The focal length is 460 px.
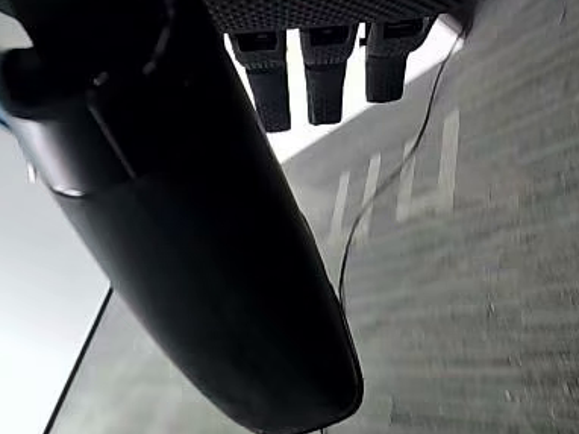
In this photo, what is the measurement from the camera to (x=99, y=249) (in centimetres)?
6.0

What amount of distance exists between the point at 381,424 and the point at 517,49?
768 millimetres

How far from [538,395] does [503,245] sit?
0.23 metres

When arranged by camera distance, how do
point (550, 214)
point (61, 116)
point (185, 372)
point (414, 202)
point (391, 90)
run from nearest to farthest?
point (61, 116)
point (185, 372)
point (391, 90)
point (550, 214)
point (414, 202)

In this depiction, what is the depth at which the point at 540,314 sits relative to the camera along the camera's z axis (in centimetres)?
66.4

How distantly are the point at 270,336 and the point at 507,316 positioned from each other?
0.72 m

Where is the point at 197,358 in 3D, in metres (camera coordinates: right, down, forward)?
(-0.014, 0.022, 0.071)

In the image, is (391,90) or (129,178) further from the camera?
(391,90)

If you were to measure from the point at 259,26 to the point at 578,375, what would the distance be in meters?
0.67

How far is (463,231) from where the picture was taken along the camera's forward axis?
83.9 centimetres

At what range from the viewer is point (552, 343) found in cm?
63.7

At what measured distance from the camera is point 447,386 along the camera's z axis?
73.1 cm

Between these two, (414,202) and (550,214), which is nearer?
(550,214)

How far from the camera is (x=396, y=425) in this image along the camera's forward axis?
773mm

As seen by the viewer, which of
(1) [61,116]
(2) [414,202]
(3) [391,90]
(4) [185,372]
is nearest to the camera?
(1) [61,116]

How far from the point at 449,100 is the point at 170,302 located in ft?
3.60

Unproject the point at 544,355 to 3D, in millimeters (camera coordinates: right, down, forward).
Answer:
(332, 180, 637)

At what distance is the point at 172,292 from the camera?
62 mm

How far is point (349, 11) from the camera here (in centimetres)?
7.3

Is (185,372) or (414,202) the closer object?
(185,372)

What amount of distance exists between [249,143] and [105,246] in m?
0.02

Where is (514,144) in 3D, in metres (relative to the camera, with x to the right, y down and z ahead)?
(0.394, -0.129, 0.837)

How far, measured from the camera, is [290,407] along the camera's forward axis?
80 mm
